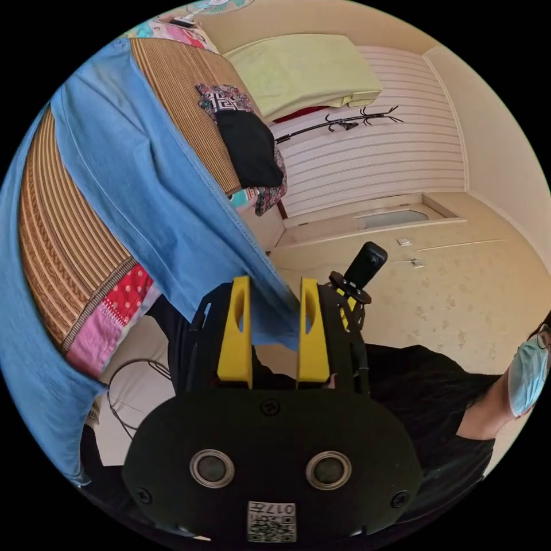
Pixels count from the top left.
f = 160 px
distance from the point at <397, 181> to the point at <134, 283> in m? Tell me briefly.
~2.32 meters

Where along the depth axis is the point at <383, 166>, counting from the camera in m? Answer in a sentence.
It's about 1.32 meters away.

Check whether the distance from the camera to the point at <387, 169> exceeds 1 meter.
Yes

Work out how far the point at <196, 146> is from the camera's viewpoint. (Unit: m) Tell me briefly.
0.27 meters.

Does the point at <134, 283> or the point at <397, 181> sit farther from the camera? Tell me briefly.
Farther: the point at <397, 181>

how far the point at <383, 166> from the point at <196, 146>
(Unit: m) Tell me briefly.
~1.98 meters

